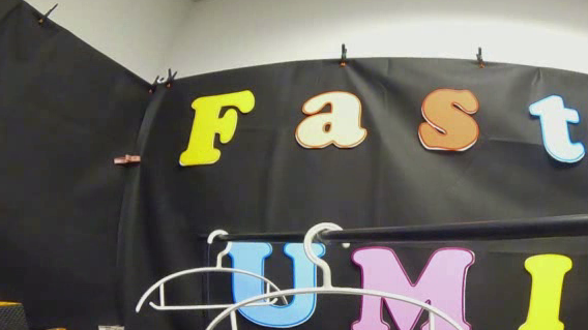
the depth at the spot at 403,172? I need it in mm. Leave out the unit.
975

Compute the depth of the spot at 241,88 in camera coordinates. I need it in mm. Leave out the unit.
1247

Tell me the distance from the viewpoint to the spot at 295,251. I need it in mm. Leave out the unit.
953

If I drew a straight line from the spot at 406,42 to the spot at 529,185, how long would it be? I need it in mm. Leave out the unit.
873

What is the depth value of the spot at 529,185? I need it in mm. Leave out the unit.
845

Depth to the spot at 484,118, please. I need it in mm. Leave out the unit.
980

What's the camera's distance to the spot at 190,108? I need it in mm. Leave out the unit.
1272

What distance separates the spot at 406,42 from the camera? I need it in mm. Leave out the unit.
1316

